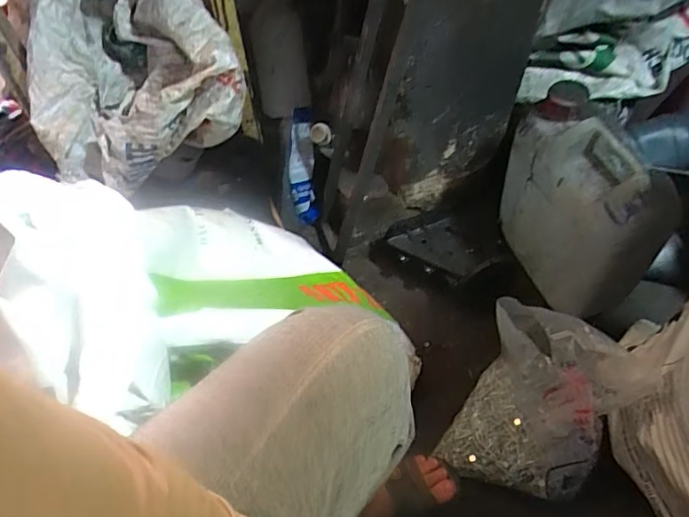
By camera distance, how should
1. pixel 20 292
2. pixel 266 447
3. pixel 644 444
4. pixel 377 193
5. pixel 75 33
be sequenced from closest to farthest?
pixel 266 447 < pixel 20 292 < pixel 644 444 < pixel 75 33 < pixel 377 193

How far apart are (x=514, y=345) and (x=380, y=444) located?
338 millimetres

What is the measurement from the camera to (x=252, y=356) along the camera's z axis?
0.338 meters

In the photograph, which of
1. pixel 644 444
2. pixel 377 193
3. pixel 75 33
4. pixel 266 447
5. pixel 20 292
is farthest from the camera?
pixel 377 193

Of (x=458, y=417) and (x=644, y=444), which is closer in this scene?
(x=644, y=444)

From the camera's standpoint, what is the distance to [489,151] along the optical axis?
89.0 centimetres

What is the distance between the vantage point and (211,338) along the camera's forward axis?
0.488m

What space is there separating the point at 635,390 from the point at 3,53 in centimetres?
83.3

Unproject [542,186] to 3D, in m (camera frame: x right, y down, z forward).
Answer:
(0.288, -0.105, 0.749)

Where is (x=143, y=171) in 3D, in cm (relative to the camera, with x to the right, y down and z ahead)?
(-28.1, -12.2, 72.1)

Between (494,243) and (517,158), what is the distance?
14.8 cm

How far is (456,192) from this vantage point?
3.065 ft

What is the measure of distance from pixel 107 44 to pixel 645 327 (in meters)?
0.893

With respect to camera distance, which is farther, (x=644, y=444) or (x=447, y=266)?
(x=447, y=266)

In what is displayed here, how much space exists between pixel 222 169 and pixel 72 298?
0.610 m

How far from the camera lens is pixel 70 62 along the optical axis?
0.654m

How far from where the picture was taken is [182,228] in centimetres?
57.8

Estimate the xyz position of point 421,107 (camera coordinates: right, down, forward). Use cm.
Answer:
(11.1, -22.0, 75.0)

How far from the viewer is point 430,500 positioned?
27.36 inches

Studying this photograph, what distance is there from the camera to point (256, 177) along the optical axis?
3.149ft

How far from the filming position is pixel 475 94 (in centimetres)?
76.4

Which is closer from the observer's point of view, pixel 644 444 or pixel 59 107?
pixel 644 444

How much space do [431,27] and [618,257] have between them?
379mm
